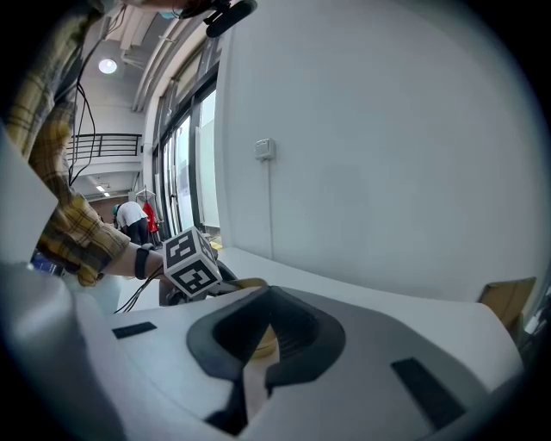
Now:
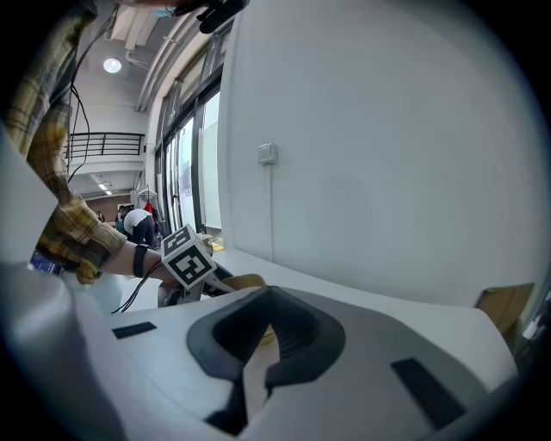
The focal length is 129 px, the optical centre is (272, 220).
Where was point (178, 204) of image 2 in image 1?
[176, 204]
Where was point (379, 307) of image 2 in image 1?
[382, 303]
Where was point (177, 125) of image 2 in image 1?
[174, 124]
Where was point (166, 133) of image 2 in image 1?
[163, 133]
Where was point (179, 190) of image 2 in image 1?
[177, 190]
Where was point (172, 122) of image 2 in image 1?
[169, 121]
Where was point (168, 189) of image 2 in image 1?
[166, 189]
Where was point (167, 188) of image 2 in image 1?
[165, 188]
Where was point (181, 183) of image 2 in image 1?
[178, 182]
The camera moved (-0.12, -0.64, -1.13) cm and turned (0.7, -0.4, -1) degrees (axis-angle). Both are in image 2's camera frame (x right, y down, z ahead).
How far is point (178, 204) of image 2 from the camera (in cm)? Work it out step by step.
Same point in image 1: (176, 204)
Lens distortion: too large to triangulate
Depth by eye: about 191.8 cm
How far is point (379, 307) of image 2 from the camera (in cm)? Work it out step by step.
Same point in image 1: (382, 303)
Lens distortion: too large to triangulate
Depth by eye: about 26.5 cm
